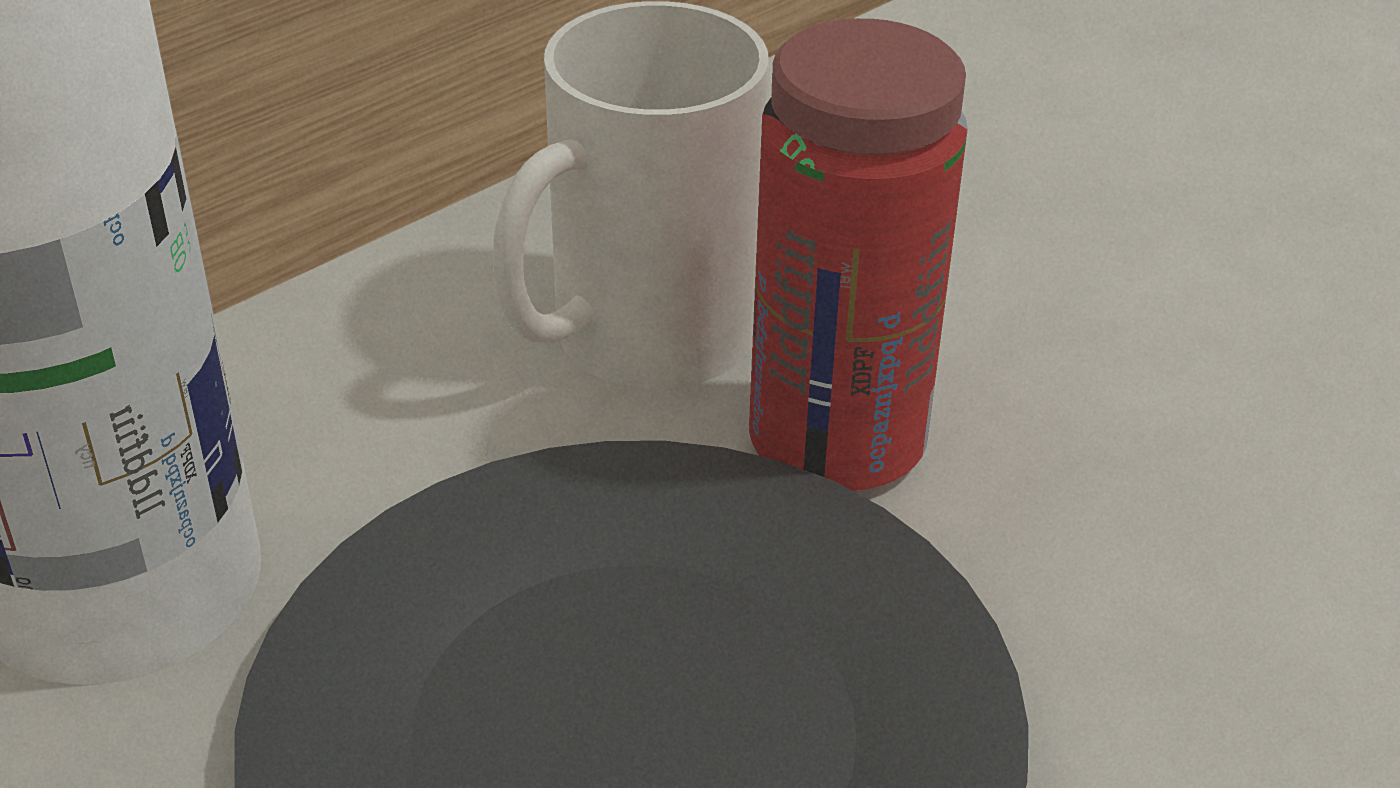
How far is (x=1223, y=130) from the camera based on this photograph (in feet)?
2.534

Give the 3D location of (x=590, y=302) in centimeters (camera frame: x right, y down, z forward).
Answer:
(-3.8, -3.1, 62.1)

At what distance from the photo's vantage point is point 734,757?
50.9 centimetres

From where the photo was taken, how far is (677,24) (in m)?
0.621

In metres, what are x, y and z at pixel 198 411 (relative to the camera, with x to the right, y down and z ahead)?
(-0.139, 0.005, 0.501)

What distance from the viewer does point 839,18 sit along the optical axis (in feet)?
7.048

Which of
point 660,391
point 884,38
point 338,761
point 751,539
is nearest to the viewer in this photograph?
point 338,761

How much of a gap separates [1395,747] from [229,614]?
0.345 metres

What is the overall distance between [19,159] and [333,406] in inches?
8.60

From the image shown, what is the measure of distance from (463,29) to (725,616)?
1.666m

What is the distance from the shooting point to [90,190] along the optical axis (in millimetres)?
435

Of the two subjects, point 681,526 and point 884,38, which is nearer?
point 884,38

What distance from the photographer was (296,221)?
1.815 meters

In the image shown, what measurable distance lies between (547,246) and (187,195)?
0.762ft

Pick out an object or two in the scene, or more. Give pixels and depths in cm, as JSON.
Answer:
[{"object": "mug", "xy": [644, 194], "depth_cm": 58.4}]

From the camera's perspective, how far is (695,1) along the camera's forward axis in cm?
217.5

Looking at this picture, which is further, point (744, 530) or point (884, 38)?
point (744, 530)

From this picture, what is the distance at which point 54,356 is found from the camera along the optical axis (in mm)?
455
